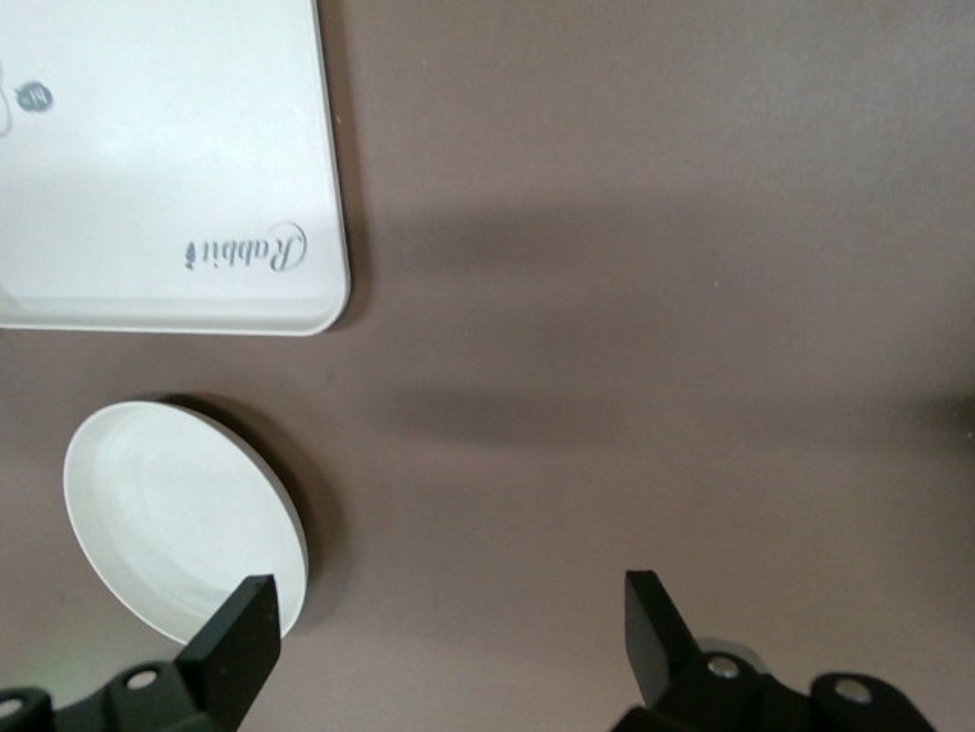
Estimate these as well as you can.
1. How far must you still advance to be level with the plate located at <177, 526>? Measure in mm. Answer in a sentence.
The plate located at <177, 526> lies ahead of the gripper tips, along the gripper axis, by 259 millimetres.
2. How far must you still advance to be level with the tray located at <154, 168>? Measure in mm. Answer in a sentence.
The tray located at <154, 168> lies ahead of the gripper tips, along the gripper axis, by 197 millimetres.
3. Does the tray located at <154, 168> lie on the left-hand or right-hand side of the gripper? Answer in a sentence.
Relative to the gripper, the tray located at <154, 168> is on the left.
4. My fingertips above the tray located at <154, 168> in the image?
No.
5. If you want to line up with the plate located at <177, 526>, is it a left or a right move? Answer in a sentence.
Relative to the end effector, the plate located at <177, 526> falls on the left.
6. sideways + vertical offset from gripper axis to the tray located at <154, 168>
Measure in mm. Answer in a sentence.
To line the gripper up with the tray located at <154, 168> in its own frame, it should move 183 millimetres left and 154 millimetres up.
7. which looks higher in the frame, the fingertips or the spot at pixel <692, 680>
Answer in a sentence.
In the frame, the fingertips appear higher than the spot at pixel <692, 680>.
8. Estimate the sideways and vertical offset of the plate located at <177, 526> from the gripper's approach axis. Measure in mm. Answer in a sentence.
The sideways and vertical offset from the gripper's axis to the plate located at <177, 526> is 217 millimetres left and 86 millimetres down.
